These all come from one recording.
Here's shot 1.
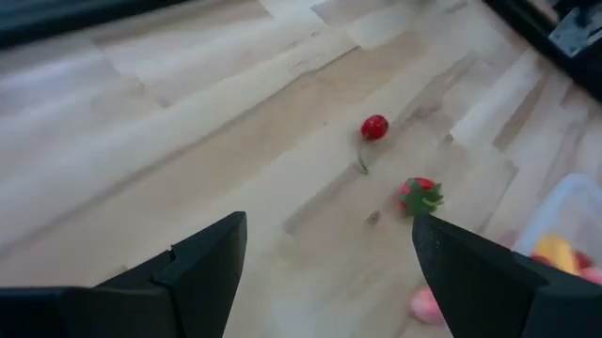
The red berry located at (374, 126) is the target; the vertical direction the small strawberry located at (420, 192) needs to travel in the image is up.
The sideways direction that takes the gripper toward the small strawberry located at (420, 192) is right.
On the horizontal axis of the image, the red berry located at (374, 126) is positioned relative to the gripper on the right.
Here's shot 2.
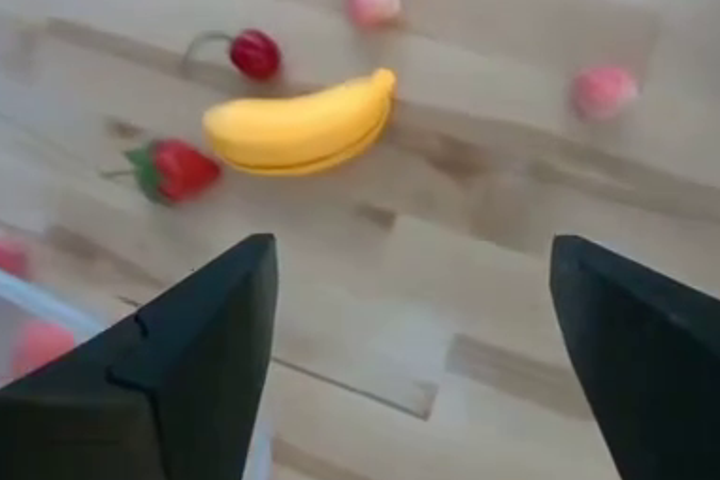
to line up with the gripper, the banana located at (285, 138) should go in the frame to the right.
